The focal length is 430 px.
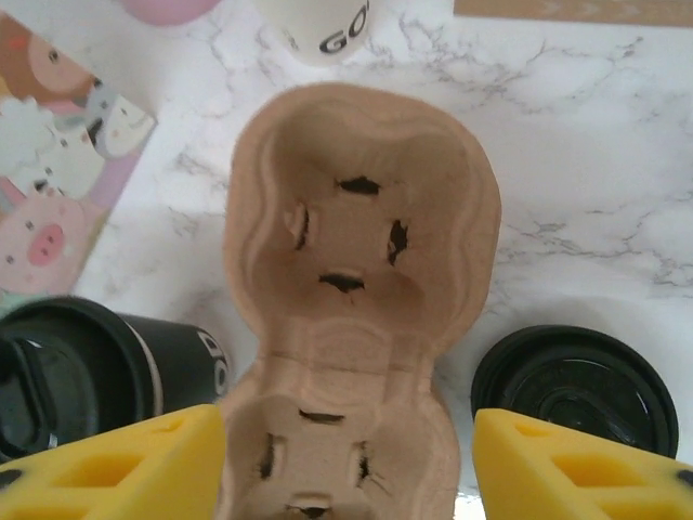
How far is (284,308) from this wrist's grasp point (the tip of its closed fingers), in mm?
84

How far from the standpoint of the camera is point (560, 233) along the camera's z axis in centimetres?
25.0

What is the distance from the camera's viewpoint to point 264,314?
16.0cm

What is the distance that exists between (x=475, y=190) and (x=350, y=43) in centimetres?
16.0

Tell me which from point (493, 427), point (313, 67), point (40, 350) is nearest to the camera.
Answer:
point (493, 427)

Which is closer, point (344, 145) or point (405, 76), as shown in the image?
point (344, 145)

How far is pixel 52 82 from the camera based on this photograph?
0.233m

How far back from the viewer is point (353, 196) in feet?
0.683

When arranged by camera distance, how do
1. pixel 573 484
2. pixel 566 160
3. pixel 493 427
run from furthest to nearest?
pixel 566 160 → pixel 493 427 → pixel 573 484

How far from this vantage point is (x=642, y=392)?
190 millimetres

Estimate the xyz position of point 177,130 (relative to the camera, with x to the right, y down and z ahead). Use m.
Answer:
(-0.122, -0.095, 0.306)

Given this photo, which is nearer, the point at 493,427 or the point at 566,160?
the point at 493,427

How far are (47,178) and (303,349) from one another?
203mm

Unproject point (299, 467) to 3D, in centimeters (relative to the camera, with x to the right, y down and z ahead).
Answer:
(-2.3, 9.7, 20.3)

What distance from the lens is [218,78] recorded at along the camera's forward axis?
305mm

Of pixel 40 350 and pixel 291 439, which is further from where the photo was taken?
pixel 291 439

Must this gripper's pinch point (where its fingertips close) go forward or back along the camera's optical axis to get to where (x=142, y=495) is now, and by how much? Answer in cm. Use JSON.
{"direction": "back", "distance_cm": 3.4}

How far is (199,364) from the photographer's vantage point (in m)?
0.225

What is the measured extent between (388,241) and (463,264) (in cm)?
4.5

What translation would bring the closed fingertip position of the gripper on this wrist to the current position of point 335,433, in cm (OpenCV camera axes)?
(-0.6, 4.6, 11.0)

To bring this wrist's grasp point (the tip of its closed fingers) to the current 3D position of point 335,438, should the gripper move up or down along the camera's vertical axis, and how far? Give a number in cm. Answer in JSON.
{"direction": "down", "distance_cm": 4.8}

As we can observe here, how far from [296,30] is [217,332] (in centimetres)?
19.2

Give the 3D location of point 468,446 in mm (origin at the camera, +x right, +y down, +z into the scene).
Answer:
(71, 107, 247)

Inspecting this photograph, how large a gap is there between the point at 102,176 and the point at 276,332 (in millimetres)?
206

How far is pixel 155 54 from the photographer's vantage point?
0.317 meters

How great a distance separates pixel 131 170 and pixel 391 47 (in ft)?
0.664

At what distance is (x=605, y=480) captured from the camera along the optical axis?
0.070m
